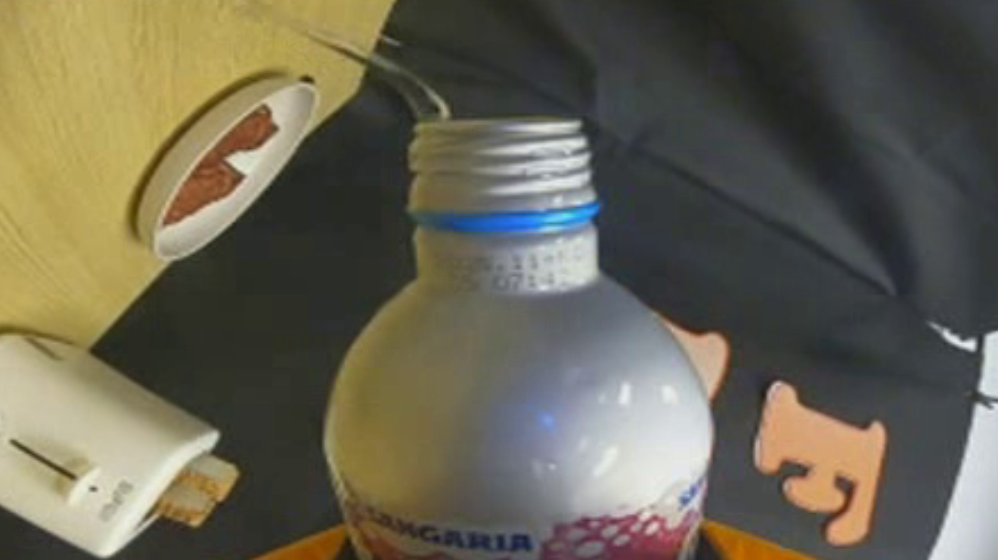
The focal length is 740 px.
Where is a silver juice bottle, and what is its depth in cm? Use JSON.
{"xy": [516, 402], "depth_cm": 10.1}
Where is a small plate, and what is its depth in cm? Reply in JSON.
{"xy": [282, 96], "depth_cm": 53.1}
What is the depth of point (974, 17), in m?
0.64
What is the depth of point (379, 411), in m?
0.11
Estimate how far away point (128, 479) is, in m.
0.41
